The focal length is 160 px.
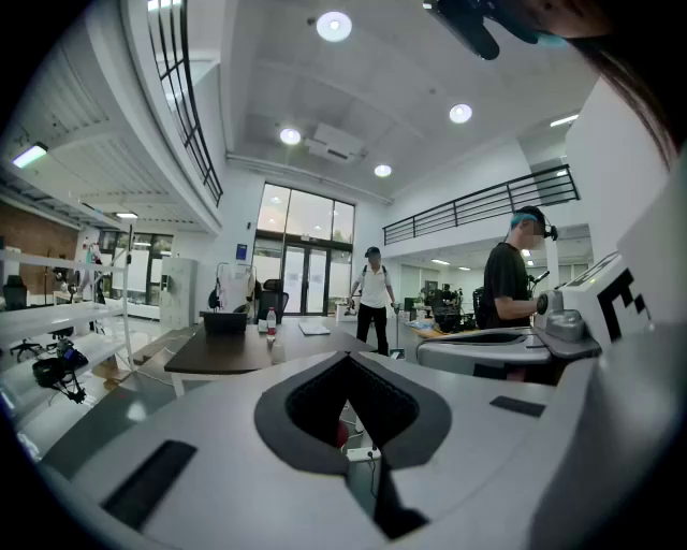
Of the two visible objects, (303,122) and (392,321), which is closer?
(303,122)

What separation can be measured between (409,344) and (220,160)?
6.48m

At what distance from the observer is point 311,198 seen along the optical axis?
5.31m

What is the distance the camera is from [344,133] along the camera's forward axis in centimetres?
353.0

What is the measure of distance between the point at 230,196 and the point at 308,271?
10.728 feet

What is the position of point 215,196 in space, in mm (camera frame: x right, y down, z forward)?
(-3345, -1934, 3246)

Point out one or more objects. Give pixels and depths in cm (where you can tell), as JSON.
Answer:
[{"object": "bench", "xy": [216, 349], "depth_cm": 73.9}, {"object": "white shirt", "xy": [375, 295]}]

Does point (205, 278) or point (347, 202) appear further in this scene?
point (347, 202)

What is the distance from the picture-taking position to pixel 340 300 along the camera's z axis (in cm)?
563.4

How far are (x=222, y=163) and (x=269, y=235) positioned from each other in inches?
96.91

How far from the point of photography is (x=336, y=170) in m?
4.94

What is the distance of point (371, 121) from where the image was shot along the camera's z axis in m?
3.29

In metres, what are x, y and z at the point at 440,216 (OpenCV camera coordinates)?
(2.721, -1.607, 4.188)

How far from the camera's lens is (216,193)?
3.28 metres

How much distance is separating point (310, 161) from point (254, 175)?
1.79 meters

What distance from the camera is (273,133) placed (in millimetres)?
3560

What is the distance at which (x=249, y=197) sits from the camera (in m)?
4.06

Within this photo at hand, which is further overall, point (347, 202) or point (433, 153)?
point (347, 202)
